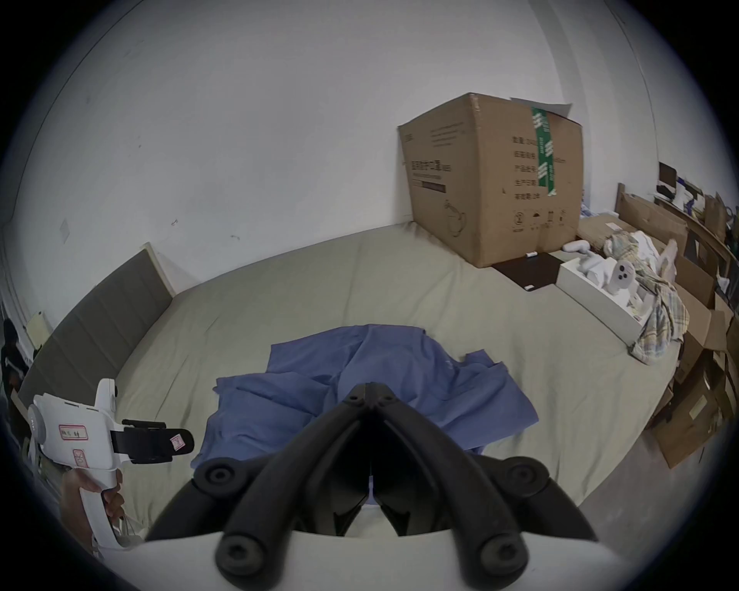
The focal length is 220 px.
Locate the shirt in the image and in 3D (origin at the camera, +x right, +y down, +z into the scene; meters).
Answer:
(400, 380), at (0.050, 0.137, 0.336)

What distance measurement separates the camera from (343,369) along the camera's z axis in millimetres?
374

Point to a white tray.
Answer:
[599,304]

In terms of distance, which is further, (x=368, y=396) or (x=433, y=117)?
(x=433, y=117)

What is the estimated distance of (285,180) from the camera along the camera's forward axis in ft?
2.914

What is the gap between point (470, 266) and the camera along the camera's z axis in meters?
0.614

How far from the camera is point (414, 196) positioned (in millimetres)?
975

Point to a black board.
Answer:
(528, 272)

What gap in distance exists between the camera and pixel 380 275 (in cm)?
65.5

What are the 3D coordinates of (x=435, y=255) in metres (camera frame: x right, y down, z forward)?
(0.224, -0.137, 0.708)

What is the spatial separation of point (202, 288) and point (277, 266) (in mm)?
492

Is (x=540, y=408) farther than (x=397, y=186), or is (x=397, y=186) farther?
(x=397, y=186)

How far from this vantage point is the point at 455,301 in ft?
1.609

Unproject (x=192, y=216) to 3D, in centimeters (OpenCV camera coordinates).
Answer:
(-92.5, -41.4, 84.8)

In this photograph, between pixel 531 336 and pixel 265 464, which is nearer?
pixel 265 464

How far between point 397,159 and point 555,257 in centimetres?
82.1

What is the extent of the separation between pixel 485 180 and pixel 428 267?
1.000 feet

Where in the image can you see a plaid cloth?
(656,318)

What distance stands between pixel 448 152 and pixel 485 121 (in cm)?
18.2

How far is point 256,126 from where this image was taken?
713 mm

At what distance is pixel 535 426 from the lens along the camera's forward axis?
8.68 inches
